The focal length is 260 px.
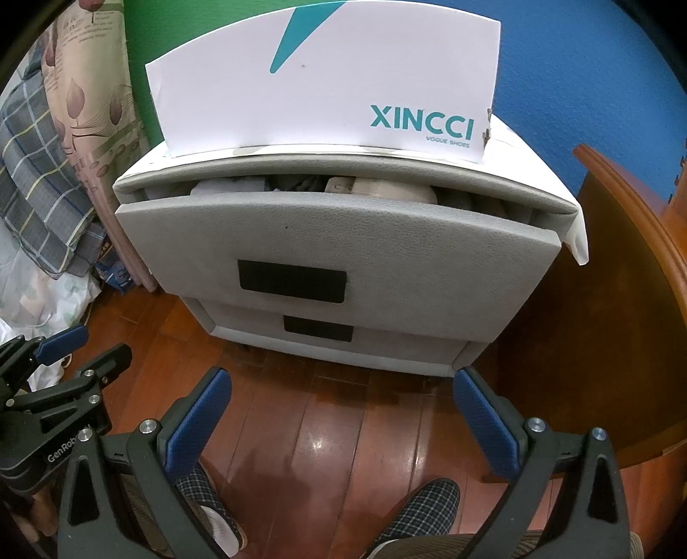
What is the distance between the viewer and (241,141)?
19.5 cm

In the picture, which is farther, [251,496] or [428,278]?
[251,496]

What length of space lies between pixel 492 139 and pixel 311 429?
55.9cm

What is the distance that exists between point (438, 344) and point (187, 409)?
361 millimetres

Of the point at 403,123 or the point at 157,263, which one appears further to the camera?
the point at 157,263

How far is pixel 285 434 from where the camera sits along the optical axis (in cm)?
47.8

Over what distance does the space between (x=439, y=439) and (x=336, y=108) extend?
0.565 m

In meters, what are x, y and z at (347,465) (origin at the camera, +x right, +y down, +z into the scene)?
(0.013, 0.333, 0.438)

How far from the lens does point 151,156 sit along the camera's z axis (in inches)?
9.41

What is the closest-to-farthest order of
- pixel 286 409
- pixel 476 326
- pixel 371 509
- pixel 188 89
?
pixel 188 89 → pixel 476 326 → pixel 371 509 → pixel 286 409

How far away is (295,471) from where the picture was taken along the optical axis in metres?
0.431

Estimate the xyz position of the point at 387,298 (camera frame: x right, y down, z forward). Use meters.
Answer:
(0.044, 0.005, 0.245)

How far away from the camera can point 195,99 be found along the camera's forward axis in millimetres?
161

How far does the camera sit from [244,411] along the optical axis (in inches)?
20.01

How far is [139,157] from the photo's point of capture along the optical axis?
0.532 meters

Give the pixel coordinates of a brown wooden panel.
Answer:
(601,301)

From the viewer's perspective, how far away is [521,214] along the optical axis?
0.682ft

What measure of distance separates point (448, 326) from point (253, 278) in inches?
8.12
